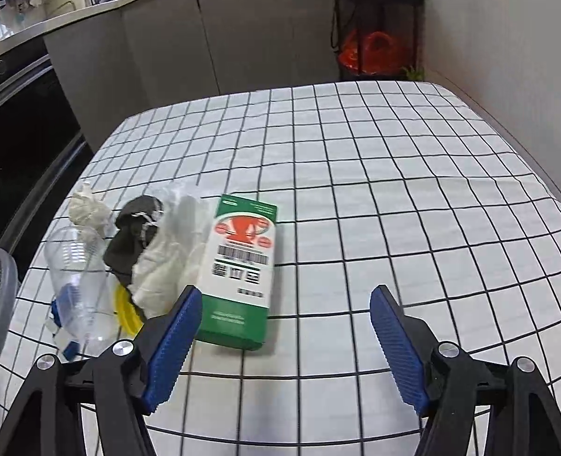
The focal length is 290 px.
- Of pixel (x=353, y=264) and pixel (x=250, y=426), which sits deeper in the scene?
- Pixel (x=353, y=264)
- distance camera pixel (x=450, y=61)
Report lengths in mm.
- 539 mm
- I need to know if pixel (x=513, y=336) is closer than 80 mm to the camera. (Y/N)
- N
- Where along the depth axis is pixel (x=426, y=314), counting from the camera? Report lengths in mm.
- 187 mm
- what is distance of pixel (x=194, y=379) to the camera
Report lengths in mm.
- 178 mm
- Looking at this photo, what's the depth of pixel (x=360, y=209)? Report lengths in mm.
- 266 mm
- How far is pixel (x=450, y=61) to pixel (x=353, y=264)? Report lengths in mm.
- 657 mm
